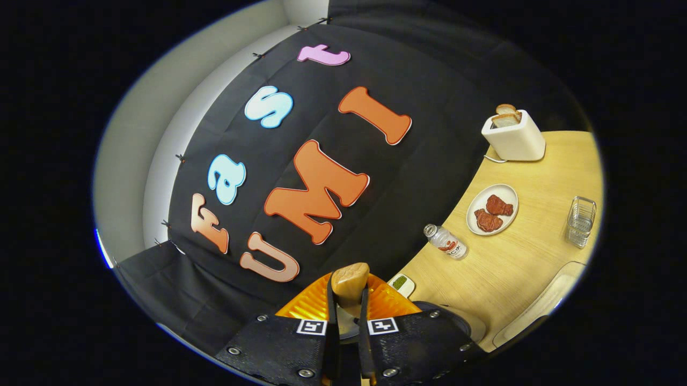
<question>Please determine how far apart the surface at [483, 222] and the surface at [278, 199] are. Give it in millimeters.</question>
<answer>Approximately 774 millimeters.</answer>
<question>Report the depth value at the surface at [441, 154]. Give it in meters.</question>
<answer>About 0.633 meters from the camera.</answer>
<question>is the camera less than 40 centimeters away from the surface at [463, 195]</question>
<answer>no</answer>
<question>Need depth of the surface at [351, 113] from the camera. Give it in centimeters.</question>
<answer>The depth is 60.5 centimeters.</answer>
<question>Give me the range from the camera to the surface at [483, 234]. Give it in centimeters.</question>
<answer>Maybe 40.7 centimeters.</answer>
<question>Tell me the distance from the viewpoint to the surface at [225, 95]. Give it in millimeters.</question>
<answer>I'd estimate 570 millimeters.</answer>
